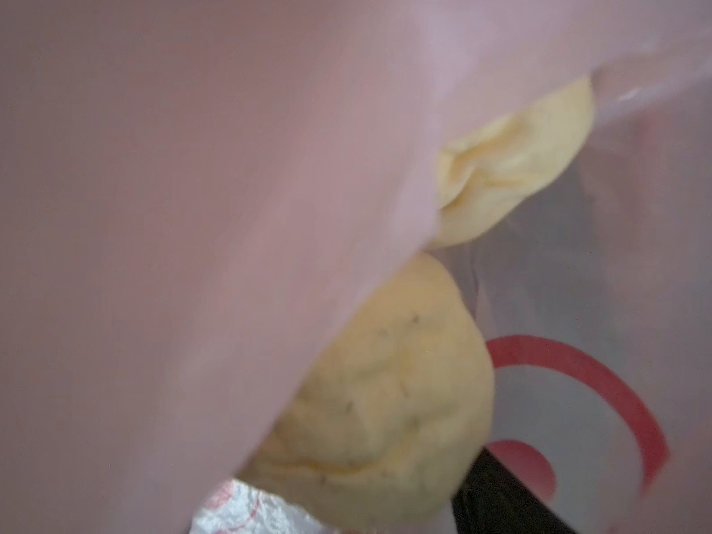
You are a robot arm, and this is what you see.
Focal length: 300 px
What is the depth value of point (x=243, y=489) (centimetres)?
about 11.3 centimetres
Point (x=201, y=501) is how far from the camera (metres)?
about 0.107 metres
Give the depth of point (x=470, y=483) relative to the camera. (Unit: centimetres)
about 7.5 centimetres
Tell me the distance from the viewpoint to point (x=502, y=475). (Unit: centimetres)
about 7.5 centimetres
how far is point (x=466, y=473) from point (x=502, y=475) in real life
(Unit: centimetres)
about 0.8 centimetres
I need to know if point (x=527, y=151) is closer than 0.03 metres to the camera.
no
